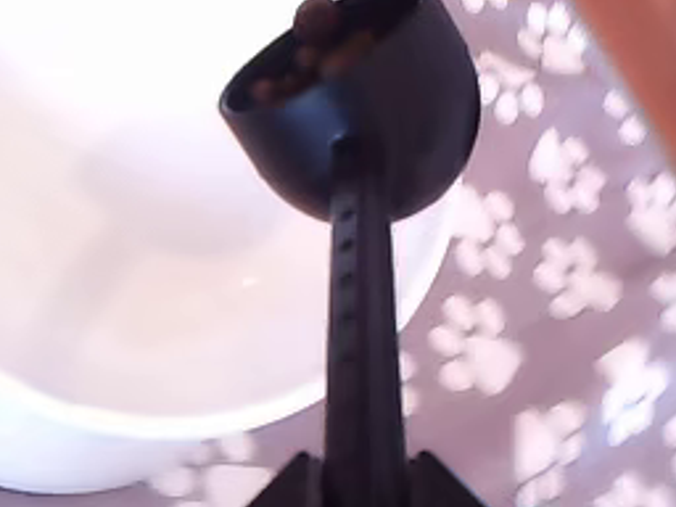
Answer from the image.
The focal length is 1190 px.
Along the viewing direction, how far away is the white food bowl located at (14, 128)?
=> 26.2 cm
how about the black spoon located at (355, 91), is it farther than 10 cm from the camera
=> yes
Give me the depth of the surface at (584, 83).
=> 43.3 cm
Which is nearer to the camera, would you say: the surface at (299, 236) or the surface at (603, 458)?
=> the surface at (299, 236)
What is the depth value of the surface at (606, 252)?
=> 40.4 cm
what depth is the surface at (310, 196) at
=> 20.5 cm
